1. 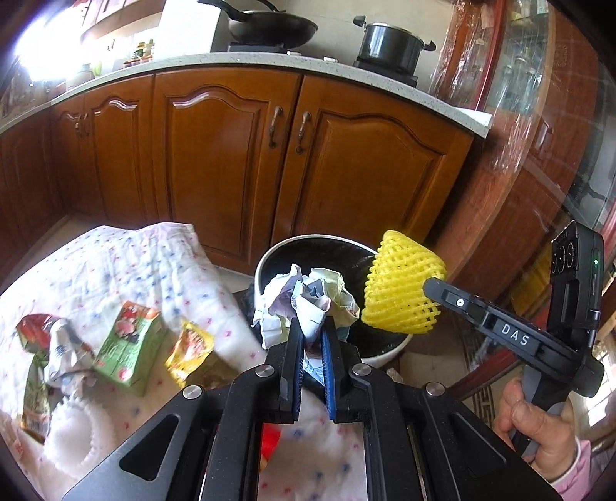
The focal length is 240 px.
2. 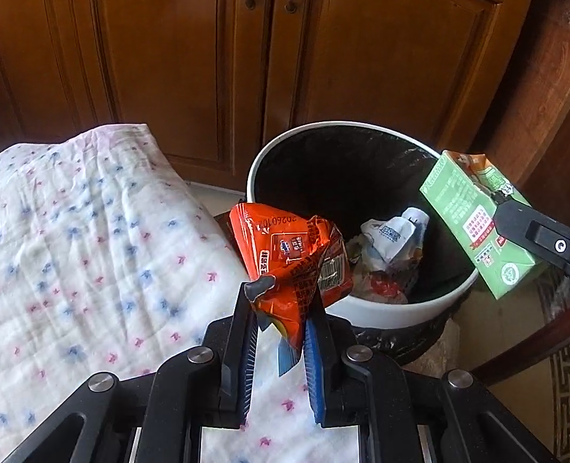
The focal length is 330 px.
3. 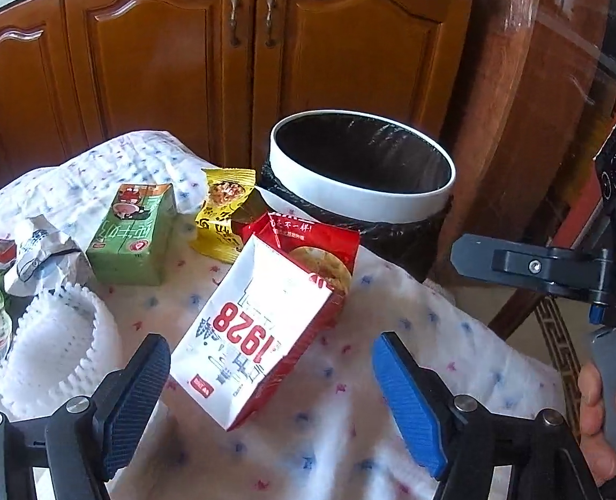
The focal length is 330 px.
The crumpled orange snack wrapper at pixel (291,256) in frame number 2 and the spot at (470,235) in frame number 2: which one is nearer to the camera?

the crumpled orange snack wrapper at pixel (291,256) in frame number 2

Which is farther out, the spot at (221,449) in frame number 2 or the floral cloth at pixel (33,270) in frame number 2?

the floral cloth at pixel (33,270) in frame number 2

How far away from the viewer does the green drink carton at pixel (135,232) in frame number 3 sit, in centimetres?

21.9 cm

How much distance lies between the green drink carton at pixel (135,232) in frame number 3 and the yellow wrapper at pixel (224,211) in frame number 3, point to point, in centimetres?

6.7 cm

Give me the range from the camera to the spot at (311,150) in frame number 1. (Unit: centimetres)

57.4 cm

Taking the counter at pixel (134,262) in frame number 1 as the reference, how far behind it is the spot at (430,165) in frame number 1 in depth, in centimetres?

27.4 cm

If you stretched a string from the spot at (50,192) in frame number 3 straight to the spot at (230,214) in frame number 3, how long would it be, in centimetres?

23.7 cm

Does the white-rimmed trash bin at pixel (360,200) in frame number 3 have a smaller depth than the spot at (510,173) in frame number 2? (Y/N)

Y

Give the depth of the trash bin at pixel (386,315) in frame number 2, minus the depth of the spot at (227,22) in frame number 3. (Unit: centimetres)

-36.4 cm

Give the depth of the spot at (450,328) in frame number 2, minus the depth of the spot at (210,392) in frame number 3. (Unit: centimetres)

32.1 cm

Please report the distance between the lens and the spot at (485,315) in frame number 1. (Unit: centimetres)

12.1 cm

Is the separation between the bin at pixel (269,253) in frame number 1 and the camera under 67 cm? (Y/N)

Y

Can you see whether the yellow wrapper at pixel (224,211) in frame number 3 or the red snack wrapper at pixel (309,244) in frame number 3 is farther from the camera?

the yellow wrapper

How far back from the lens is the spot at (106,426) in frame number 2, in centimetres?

5.4 cm

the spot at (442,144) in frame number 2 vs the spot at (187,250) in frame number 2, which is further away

the spot at (442,144) in frame number 2

